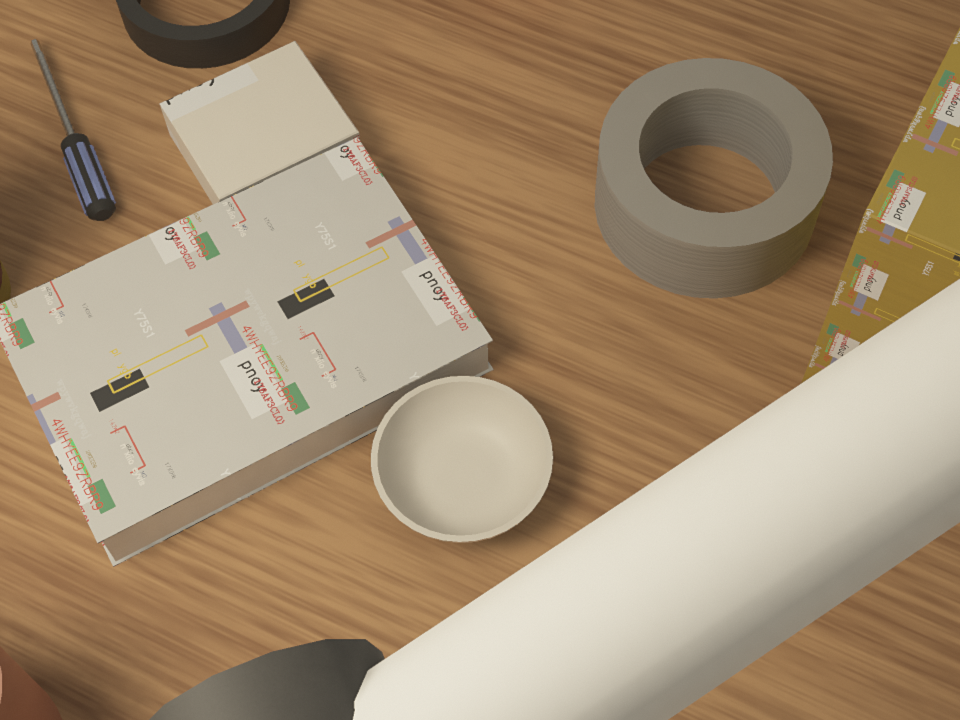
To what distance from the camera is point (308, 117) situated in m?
0.777

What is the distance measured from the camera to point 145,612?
2.235 feet

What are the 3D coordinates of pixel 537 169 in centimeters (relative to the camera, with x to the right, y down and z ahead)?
(3.1, -10.1, 79.4)

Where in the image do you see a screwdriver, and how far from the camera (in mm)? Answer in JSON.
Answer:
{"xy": [79, 154], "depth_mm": 785}

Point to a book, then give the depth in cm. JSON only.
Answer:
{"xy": [236, 346], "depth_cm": 71.1}

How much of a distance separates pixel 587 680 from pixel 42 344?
0.458 m

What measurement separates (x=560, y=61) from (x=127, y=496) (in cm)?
34.2

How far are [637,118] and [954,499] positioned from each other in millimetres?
438

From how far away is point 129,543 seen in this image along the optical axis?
2.247 ft

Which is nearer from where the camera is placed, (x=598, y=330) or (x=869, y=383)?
(x=869, y=383)

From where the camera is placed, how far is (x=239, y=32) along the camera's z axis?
81.5 centimetres

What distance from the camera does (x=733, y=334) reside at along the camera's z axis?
744 mm

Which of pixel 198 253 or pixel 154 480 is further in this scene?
pixel 198 253

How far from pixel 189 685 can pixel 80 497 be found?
98mm

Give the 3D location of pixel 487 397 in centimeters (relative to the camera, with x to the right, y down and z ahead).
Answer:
(0.4, 1.8, 71.1)

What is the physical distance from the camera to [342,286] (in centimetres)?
72.6

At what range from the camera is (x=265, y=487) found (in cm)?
70.9

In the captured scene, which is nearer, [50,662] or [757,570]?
[757,570]

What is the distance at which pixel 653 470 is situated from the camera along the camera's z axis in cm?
71.0
